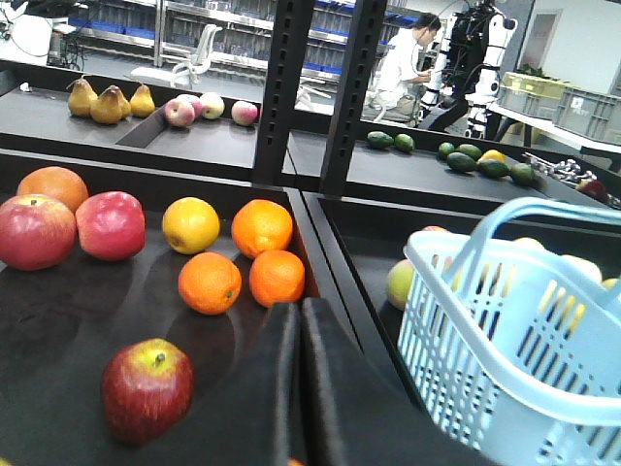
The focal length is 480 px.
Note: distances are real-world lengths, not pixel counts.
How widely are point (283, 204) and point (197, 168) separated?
20.0cm

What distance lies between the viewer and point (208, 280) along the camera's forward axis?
22.20 inches

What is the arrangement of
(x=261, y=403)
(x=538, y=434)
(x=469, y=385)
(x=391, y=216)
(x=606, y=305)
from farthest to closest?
(x=391, y=216), (x=606, y=305), (x=469, y=385), (x=538, y=434), (x=261, y=403)

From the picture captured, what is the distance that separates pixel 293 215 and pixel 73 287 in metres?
0.342

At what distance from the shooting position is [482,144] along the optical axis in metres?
1.753

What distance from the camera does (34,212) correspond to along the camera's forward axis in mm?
584

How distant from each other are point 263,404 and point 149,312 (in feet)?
1.785

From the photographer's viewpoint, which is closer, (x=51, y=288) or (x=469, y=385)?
(x=469, y=385)

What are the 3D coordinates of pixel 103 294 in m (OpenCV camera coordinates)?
(-0.239, 0.101, 0.595)

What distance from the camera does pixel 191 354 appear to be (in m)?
0.523

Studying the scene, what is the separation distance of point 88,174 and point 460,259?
2.067 ft

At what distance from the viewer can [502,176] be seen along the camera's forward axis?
155.9cm

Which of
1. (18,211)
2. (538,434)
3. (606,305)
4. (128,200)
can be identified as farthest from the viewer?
(128,200)

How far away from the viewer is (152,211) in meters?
0.849

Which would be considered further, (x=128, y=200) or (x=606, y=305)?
(x=128, y=200)

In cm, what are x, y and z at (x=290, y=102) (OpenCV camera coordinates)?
(-1.4, -19.5, 85.5)

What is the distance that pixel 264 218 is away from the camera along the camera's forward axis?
715 mm

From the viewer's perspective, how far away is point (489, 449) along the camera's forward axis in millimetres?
378

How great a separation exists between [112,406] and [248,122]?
1.264m

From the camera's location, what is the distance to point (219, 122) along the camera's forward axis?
5.130 ft

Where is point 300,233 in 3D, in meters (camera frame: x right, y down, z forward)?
(0.003, 0.032, 0.714)

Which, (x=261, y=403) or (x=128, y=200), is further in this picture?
(x=128, y=200)

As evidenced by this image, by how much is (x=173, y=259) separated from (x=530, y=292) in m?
0.480
